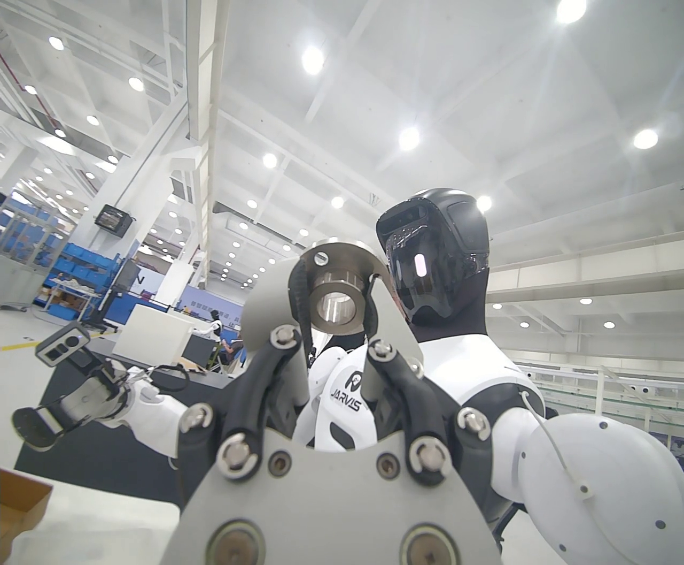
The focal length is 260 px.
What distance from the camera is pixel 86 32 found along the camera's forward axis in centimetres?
355.9

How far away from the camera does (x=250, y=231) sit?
7.274 m

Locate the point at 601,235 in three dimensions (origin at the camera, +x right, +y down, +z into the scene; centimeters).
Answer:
(477.7, -89.2, 420.0)

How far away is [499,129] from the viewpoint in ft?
11.549

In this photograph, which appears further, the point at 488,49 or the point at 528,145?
the point at 528,145

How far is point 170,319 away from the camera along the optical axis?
3.982 feet

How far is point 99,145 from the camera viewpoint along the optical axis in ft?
18.061

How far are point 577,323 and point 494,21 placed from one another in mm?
6335

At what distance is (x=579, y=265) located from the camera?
15.090ft

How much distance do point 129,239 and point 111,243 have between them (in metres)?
0.312

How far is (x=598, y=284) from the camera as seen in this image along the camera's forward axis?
4.296 metres

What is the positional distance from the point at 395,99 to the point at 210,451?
455.8 centimetres

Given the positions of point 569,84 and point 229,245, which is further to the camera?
point 229,245

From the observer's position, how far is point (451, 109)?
135.15 inches

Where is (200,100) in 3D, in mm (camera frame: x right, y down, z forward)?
(-2271, -3163, 4169)

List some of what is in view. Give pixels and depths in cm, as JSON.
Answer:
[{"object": "metal flanged bushing", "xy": [332, 307], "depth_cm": 13.8}]

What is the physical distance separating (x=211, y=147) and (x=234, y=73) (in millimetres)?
1861
